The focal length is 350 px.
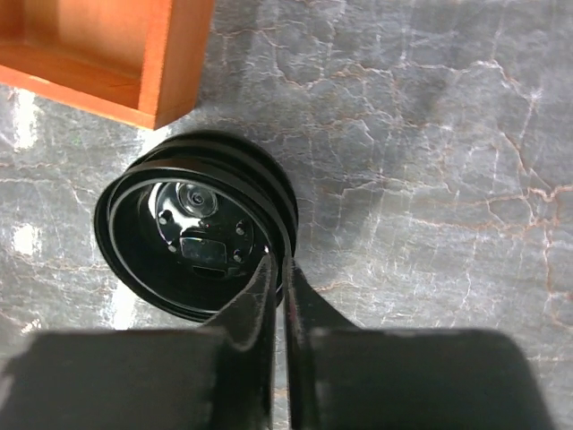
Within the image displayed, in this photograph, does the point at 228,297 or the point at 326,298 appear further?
the point at 326,298

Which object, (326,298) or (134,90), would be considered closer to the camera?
(134,90)

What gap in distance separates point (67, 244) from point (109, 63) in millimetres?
124

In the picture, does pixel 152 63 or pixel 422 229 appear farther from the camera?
pixel 422 229

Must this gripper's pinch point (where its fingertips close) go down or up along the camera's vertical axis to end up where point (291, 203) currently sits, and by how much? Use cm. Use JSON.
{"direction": "up", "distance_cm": 2.7}

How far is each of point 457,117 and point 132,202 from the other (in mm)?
161

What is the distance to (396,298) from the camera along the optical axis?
21.8 centimetres

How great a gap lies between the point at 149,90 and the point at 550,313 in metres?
0.25

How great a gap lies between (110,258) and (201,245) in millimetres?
45

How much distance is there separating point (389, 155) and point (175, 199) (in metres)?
0.11

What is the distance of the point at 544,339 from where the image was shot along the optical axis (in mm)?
220

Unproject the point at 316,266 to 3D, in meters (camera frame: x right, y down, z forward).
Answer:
(0.019, 0.031, 0.214)

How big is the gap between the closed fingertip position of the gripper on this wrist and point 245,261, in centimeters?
3.6

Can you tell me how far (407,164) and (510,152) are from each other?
49 mm

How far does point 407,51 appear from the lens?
15.7 cm

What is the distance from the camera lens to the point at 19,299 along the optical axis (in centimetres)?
25.6

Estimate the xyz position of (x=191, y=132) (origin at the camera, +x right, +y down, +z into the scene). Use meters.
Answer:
(-0.049, -0.044, 0.182)

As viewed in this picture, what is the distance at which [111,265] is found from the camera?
0.17 m

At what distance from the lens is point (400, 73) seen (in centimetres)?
16.1

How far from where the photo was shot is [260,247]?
0.566 feet

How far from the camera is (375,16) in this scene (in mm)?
152

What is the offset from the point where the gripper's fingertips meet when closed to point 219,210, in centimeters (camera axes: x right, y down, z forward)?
(-2.9, -2.3, 1.9)

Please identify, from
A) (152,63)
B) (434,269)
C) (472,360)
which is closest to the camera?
(472,360)

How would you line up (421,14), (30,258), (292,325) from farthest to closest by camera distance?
(30,258) > (421,14) > (292,325)

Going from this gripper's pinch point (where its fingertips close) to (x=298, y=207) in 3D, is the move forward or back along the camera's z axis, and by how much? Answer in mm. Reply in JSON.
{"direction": "forward", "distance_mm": 48}

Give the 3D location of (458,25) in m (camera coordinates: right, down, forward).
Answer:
(0.076, -0.083, 0.150)

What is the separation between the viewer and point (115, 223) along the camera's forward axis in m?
0.16
